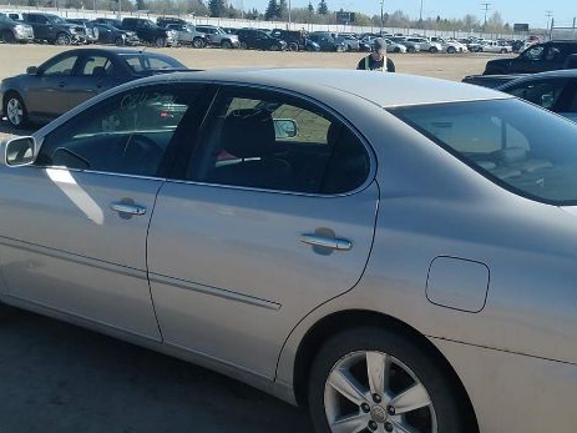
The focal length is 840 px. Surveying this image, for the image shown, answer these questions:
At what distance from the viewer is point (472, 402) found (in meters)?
3.05

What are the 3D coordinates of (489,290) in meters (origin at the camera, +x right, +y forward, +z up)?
(0.72, 2.95, -0.26)

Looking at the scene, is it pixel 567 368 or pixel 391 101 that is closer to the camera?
pixel 567 368

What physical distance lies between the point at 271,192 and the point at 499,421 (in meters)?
1.42

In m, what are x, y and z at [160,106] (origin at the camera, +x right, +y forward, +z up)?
(-0.66, 4.47, 0.57)

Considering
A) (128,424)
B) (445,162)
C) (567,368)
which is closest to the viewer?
(567,368)

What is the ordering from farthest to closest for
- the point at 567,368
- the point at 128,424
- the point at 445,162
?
the point at 128,424 > the point at 445,162 > the point at 567,368

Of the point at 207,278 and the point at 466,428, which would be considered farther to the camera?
the point at 207,278

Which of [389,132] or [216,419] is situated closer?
[389,132]

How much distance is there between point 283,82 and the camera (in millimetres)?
4002

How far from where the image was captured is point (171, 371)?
4.71m

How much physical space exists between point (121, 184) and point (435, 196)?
1.79m

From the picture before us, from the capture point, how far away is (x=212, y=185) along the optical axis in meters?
3.99

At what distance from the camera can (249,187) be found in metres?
3.85

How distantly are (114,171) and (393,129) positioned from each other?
167 centimetres

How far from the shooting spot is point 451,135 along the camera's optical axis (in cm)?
358

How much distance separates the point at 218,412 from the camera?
4229mm

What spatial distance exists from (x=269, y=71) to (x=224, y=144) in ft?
1.64

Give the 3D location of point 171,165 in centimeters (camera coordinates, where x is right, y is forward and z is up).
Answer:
(-57, 419, 25)

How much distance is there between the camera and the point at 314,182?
3.64 m

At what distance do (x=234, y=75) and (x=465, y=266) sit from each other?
179 cm

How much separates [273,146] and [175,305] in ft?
2.93

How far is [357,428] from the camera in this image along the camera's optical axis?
346 cm
